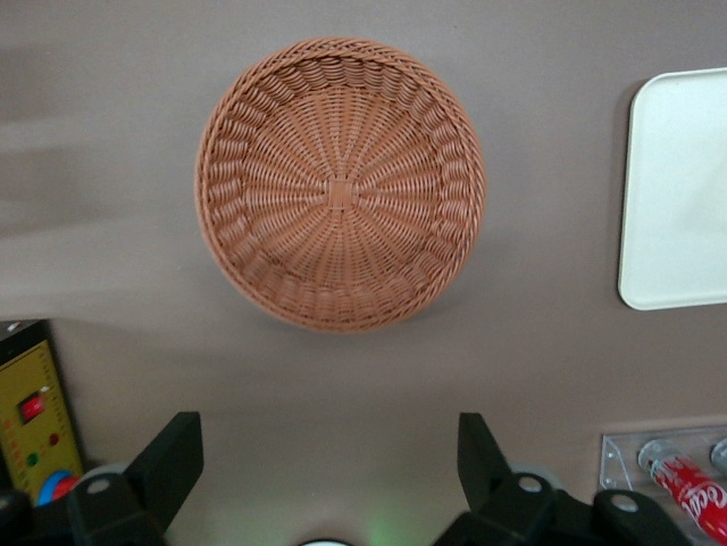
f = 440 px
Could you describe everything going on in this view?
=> A round woven basket sits empty on a smooth grey surface, with a pale rectangular tray partly in view on the right. A yellow panel with red and green parts is at the lower left, and a red can or bottle with white lettering lies in a clear holder at the lower right. Two black gripper fingers reach in from the bottom edge.
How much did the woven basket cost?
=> The photo doesn't show what the basket cost, so I can't tell.
how far away is the tray at (682, 193) from the camera in this shot
Answer in a sentence.
=> In camera coordinates, the tray at (682, 193) has a depth of 50.1 cm.
Distance between the spot at (634, 191) and the spot at (452, 299) please
Answer in a sentence.
=> The segment joining the spot at (634, 191) and the spot at (452, 299) has a length of 23.9 cm.
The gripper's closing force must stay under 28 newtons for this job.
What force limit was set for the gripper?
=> Under 28 newtons
Based on this photo, what's the distance between the basket at (341, 181) and the tray at (682, 193)? Answer in a sentence.
=> Going straight from the basket at (341, 181) to the tray at (682, 193) covers 38.9 cm.
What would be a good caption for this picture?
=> An empty wicker basket waits on a grey tabletop in front of a robot gripper.
Please identify which of the basket at (341, 181) and the spot at (292, 388) is nearest the camera. Answer in a sentence.
=> Of the two, the basket at (341, 181) and the spot at (292, 388), the one nearest the camera is the basket at (341, 181).
